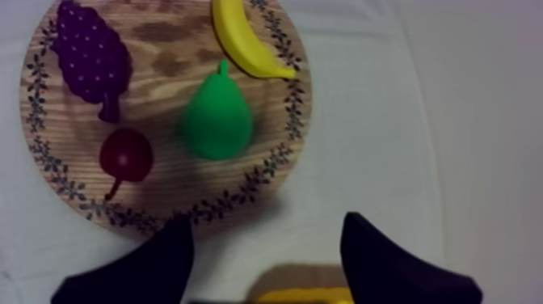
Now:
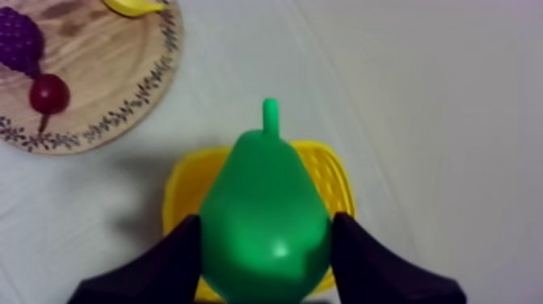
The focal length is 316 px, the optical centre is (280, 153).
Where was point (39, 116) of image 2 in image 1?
[110, 178]
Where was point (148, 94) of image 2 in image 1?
[255, 189]
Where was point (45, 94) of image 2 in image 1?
[124, 160]
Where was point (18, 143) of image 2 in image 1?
[75, 203]
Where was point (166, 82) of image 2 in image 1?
[279, 178]
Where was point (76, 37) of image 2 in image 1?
[175, 79]
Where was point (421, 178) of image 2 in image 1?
out of view
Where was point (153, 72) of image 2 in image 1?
[266, 161]
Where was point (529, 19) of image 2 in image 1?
out of view
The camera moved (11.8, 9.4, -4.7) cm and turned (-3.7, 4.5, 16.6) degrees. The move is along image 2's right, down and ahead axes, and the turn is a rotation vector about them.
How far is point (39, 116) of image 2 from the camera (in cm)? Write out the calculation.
In image 1: (110, 178)
Lens distortion: too large to triangulate
Depth by eye ≈ 28.6 cm
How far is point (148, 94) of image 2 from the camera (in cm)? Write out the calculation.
In image 1: (255, 189)
Lens distortion: too large to triangulate
Depth by eye ≈ 34.7 cm
